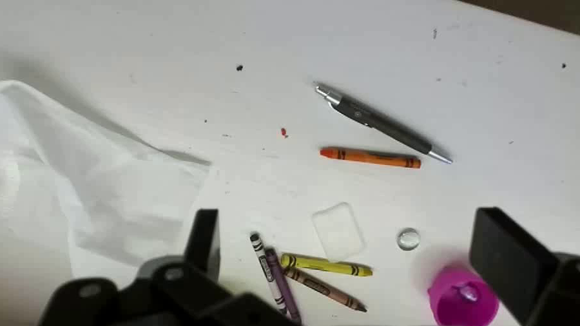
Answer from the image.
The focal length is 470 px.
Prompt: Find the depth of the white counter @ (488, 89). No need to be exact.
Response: 437 millimetres

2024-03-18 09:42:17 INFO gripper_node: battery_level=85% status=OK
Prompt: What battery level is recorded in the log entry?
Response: 85%

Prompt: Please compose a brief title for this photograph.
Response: Crayons and Assorted Items on a White Surface

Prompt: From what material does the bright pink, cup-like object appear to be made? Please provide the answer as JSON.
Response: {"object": "bright pink cup-like object", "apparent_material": "plastic"}

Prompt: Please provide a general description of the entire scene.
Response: The photograph shows a white surface with small marks and specks, on which lie a dark pen, several crayons, a clear square piece, a small round silver item and a bright pink cup-like object. A crumpled, thin white material rests on the left side. Black gripper parts are visible along the lower and right edges of the view.

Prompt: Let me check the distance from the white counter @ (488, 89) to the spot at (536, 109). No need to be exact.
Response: 50 millimetres

